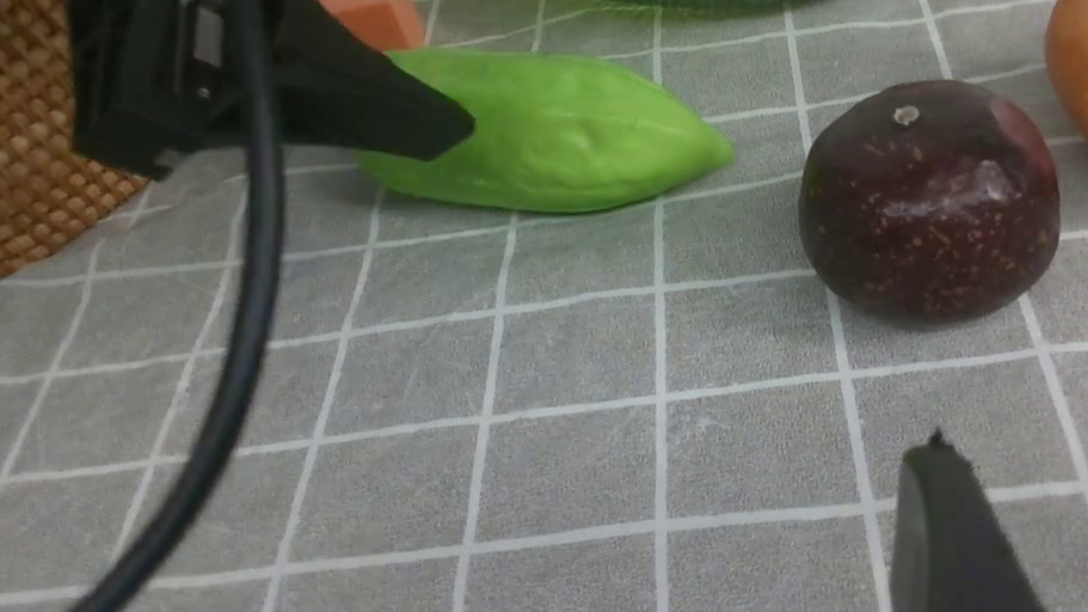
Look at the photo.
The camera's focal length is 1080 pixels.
Checking: how far is the orange cube at (368, 6) from my camera right now?
15.8 inches.
How wide is the dark round fruit at (928, 199) from the gripper's point of view?
2.5 inches.
